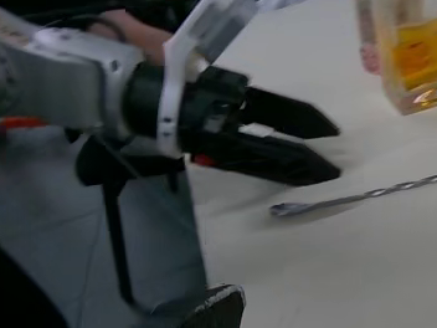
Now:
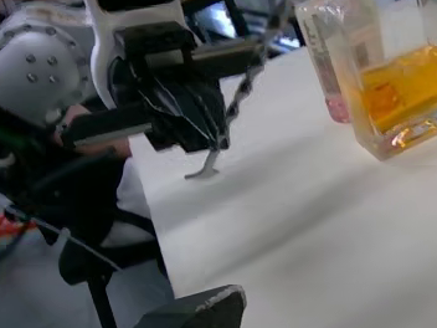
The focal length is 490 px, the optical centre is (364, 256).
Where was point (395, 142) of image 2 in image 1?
[418, 100]
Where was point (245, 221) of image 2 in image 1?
hidden
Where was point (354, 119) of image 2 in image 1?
[384, 72]
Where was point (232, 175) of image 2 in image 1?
hidden
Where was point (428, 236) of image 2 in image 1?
[430, 190]
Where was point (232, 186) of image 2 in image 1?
hidden
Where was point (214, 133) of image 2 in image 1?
moved
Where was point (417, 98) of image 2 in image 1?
out of view
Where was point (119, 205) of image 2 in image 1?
hidden
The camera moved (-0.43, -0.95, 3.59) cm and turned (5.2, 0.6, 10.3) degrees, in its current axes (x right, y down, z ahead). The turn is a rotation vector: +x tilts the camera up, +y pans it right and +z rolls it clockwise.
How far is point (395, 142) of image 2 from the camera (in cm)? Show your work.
Match in image 1: (418, 100)
Lens distortion: small
Corrected for the turn = (418, 100) rotated by (-5.2, -0.6, -10.3) degrees = (387, 141)
Disparity in x = 387 - 395 = -8 px, too small to triangulate
Estimated depth ≈ 39.8 cm
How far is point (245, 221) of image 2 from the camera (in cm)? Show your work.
Match in image 1: hidden, so can't triangulate
Estimated depth ≈ 38.8 cm
